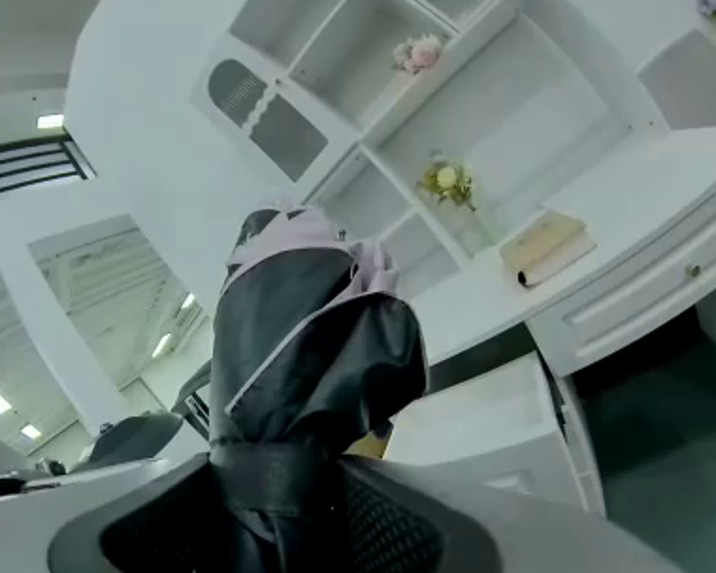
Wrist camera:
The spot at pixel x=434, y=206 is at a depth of 103.1 centimetres.
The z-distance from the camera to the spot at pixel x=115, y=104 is 135.2 centimetres.
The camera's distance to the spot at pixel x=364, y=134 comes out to 84.3 centimetres.
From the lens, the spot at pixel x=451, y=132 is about 99.6 centimetres away.
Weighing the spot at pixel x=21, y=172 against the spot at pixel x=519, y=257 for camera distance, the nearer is the spot at pixel x=519, y=257.
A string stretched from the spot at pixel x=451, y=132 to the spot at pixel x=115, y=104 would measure 214.0 centimetres.
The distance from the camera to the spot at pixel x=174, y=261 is 172.1 centimetres.
